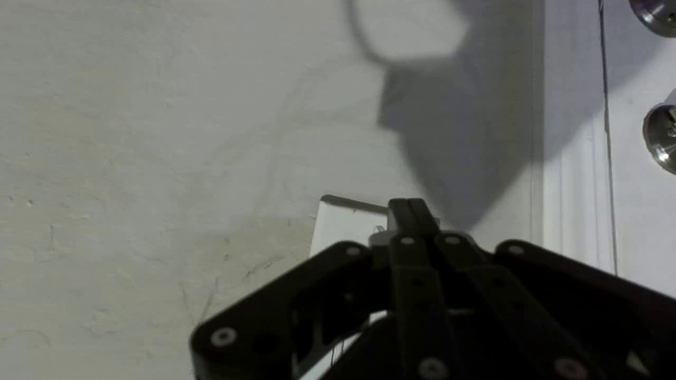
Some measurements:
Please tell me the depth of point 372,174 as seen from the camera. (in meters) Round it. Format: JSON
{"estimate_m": 0.27}
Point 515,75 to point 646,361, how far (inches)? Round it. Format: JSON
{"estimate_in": 10}
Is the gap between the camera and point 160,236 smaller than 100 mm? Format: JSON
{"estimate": false}
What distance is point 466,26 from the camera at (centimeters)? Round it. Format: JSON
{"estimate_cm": 31}
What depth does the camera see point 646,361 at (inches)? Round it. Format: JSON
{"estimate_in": 4}
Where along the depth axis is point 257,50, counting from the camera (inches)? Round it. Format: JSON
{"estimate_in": 11}
